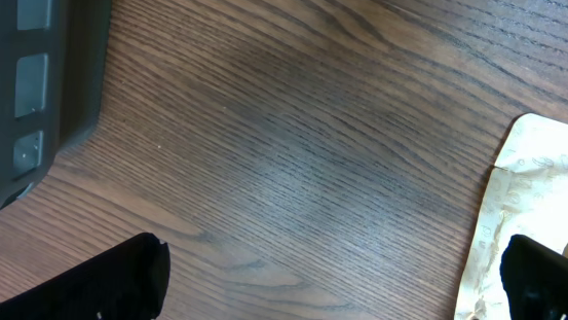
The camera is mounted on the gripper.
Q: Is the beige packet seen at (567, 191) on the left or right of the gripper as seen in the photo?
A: Confirmed: right.
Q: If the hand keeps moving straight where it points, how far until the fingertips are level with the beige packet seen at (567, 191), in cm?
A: About 5.0 cm along the axis.
